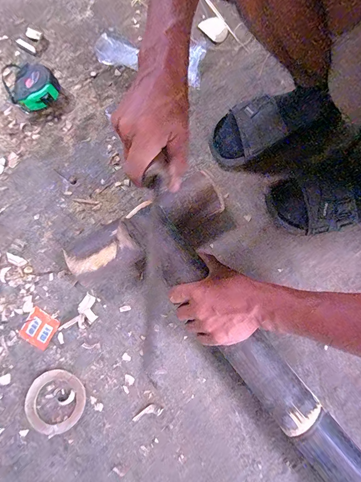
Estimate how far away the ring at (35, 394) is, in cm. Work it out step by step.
Opposite edges: (55, 369), (55, 435)
True size ≈ 10.7 cm
Apparent size = 435 - 369 = 66 px
Focal length ≈ 290 px
Distance = focal length · true size / apparent size = 290 · 10.7 / 66 = 47.0 cm
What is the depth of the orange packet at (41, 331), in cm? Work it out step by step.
Opposite edges: (48, 314), (29, 344)
True size ≈ 6.1 cm
Apparent size = √((48 - 29)² + (344 - 314)²) = 36 px
Distance = focal length · true size / apparent size = 290 · 6.1 / 36 = 49.1 cm
